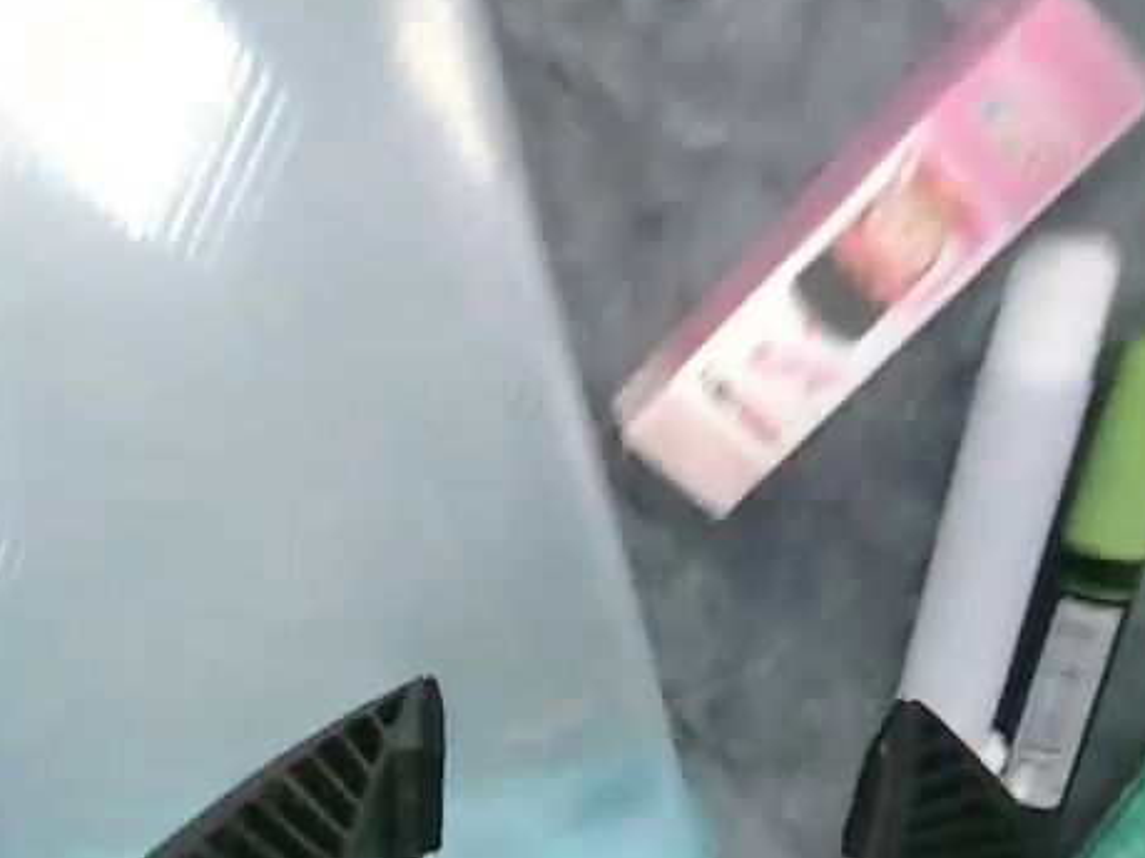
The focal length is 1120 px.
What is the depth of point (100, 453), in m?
0.14
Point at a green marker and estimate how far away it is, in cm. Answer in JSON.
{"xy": [1136, 451], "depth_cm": 13.7}
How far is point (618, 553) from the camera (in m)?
0.15
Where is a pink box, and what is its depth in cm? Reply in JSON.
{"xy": [986, 135], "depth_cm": 11.5}
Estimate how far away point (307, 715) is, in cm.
15.4
